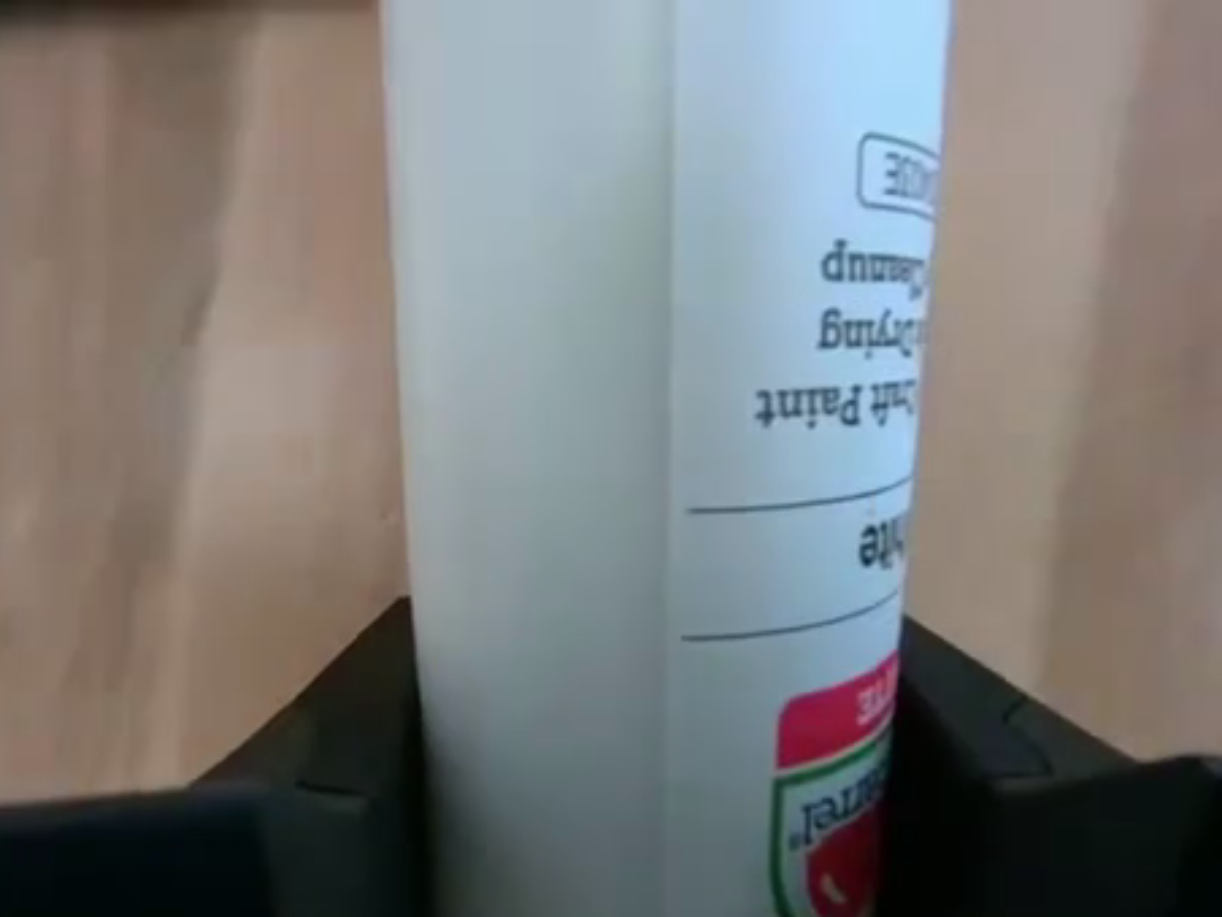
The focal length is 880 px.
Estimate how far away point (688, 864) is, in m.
0.068
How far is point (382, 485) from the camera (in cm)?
12.7
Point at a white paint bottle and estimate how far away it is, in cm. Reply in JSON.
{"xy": [666, 152], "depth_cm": 6.3}
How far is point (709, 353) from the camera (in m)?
0.064
